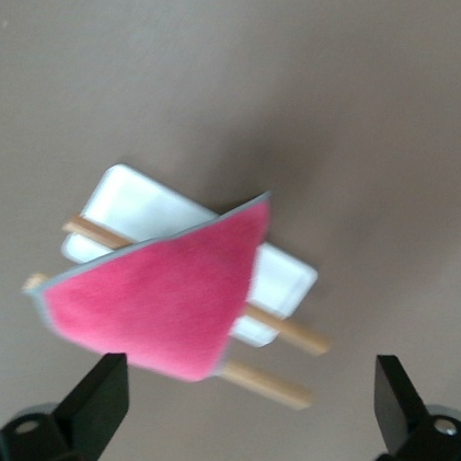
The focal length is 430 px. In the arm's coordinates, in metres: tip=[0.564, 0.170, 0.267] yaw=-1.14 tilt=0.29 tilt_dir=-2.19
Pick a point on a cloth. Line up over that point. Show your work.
Cloth: at (156, 303)
Where the gripper would land: (226, 174)
Error right in the image: about -0.059 m
Error up in the image: about -0.057 m
Image right, in the arm's axes = (cos(yaw), sin(yaw)) = (cos(-1.14), sin(-1.14)) = (0.418, -0.909)
Image up, in the arm's axes = (-sin(yaw), cos(yaw)) = (0.909, 0.418)
Move = error right * image right + error up * image up = -0.059 * (0.418, -0.909) + (-0.057) * (0.909, 0.418) = (-0.076, 0.030) m
Target = tip + move = (0.564, 0.170) + (-0.076, 0.030) = (0.488, 0.200) m
Distance to move = sqrt((-0.076)^2 + 0.030^2) = 0.082 m
Already lined up (within 0.02 m)? 0.082 >= 0.02, so no
